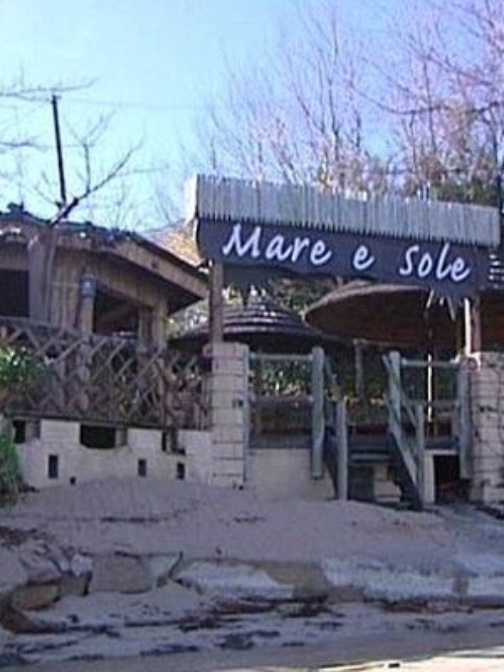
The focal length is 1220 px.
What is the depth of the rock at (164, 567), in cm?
1089.8
